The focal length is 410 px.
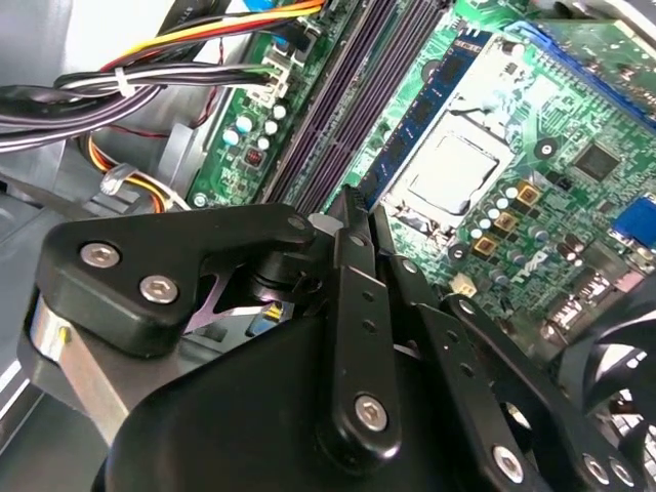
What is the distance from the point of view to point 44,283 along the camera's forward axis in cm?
7.1

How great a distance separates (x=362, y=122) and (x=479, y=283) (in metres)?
0.13

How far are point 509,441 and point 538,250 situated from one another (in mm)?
201

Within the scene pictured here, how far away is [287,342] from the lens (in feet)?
0.27

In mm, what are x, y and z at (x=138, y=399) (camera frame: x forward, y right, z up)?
(66, -31, -26)

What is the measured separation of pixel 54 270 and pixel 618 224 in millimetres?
274

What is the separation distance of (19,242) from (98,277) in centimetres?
10.7

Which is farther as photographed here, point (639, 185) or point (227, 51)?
point (639, 185)

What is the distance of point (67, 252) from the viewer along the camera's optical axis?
0.232 feet

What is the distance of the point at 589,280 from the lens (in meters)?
0.25

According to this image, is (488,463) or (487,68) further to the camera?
(487,68)

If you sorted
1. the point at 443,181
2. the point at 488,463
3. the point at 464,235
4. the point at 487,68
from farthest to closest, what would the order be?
the point at 464,235 → the point at 443,181 → the point at 487,68 → the point at 488,463

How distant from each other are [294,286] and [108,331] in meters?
0.05

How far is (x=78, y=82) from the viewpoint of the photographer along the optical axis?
14.1 centimetres

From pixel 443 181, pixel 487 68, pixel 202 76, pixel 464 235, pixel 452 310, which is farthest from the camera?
pixel 464 235

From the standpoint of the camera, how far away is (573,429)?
3.52 inches

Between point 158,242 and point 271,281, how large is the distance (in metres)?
0.04

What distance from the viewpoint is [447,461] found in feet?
0.24

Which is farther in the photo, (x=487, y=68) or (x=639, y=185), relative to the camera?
(x=639, y=185)

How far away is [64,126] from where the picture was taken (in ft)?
0.48

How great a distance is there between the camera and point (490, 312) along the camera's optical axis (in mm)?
270

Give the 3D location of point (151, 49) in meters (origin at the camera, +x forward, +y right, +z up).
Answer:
(0.142, -0.062, 0.068)

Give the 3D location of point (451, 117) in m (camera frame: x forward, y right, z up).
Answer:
(0.201, 0.062, 0.062)
